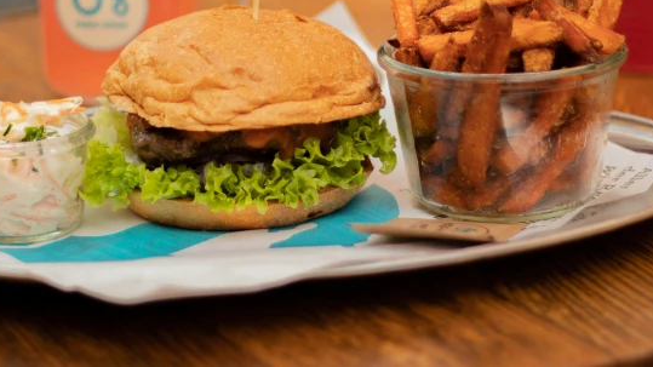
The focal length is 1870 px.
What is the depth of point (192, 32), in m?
0.792
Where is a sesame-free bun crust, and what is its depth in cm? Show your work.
Position in the image: (242, 72)
Edge pixels: (107, 74), (376, 76)
Size in the image = sqrt((376 - 107)^2 + (76 - 74)^2) = 269 px
True size: about 11.2 cm
Distance = focal length * true size / size in the image = 1870 * 11.2 / 269 = 77.9 cm
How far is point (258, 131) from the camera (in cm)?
76.9
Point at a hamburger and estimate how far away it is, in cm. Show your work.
Position in the image: (238, 122)
Edge pixels: (90, 142), (383, 105)
Size in the image = sqrt((383 - 90)^2 + (142 - 105)^2) = 295 px
True size: about 12.2 cm
Distance = focal length * true size / size in the image = 1870 * 12.2 / 295 = 77.3 cm
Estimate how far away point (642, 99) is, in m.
0.944
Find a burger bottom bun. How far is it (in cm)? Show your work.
Position in the image: (245, 214)
Edge pixels: (129, 207), (364, 185)
Size in the image = sqrt((364 - 129)^2 + (207 - 185)^2) = 236 px
True size: about 9.6 cm
Distance = focal length * true size / size in the image = 1870 * 9.6 / 236 = 76.1 cm
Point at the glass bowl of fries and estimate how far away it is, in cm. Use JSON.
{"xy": [504, 87], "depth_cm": 72.9}
